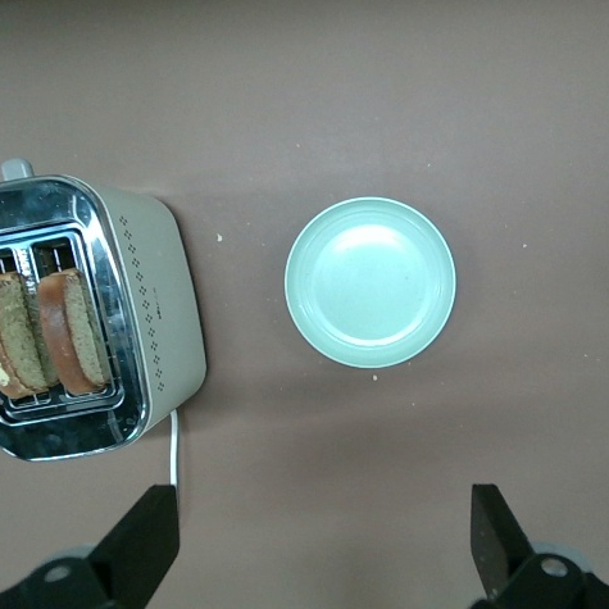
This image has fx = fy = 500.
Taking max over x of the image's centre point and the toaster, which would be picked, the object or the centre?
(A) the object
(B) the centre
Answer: B
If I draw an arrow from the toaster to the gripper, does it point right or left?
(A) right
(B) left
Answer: A
